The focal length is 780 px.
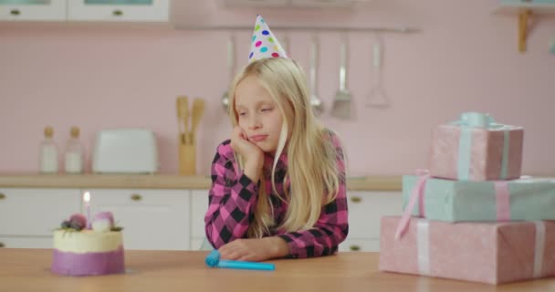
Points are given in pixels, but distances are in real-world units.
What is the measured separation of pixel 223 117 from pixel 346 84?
547 millimetres

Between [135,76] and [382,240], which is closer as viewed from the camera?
[382,240]

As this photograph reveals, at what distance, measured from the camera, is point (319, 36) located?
3324 mm

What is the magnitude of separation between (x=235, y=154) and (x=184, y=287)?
66cm

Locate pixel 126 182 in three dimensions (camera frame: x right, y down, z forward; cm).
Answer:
(-56, 13, 287)

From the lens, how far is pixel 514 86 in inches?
131

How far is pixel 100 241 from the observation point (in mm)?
1137

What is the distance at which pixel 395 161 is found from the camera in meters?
3.34

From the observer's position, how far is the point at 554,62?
3.34 meters

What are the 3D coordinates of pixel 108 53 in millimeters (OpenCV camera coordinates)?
(-732, -400, 3361)

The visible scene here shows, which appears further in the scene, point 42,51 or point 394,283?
point 42,51

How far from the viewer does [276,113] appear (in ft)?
5.20

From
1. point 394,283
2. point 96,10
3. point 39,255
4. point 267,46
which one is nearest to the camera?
point 394,283

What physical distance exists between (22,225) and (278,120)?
5.51 ft

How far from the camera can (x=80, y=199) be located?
2898 millimetres

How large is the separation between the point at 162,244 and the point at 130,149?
454mm

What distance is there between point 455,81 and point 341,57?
0.50 m

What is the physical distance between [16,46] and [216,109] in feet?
3.00

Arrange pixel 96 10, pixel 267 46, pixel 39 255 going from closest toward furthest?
pixel 39 255 < pixel 267 46 < pixel 96 10

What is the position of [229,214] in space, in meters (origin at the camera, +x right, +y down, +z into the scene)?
(-0.10, 0.14, 1.60)

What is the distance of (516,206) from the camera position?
1.13 meters

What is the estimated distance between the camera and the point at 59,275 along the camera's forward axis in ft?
3.77

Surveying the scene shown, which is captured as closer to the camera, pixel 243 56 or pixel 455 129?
pixel 455 129
